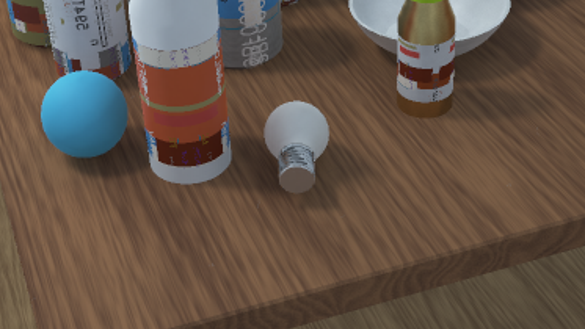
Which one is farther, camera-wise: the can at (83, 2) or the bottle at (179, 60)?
can

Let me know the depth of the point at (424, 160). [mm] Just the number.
853

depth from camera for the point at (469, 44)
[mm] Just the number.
924

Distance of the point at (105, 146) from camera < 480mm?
No

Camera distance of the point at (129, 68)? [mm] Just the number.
972

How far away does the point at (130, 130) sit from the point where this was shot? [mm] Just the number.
898

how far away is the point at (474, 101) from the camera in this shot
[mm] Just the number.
911

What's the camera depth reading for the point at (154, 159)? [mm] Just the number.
841

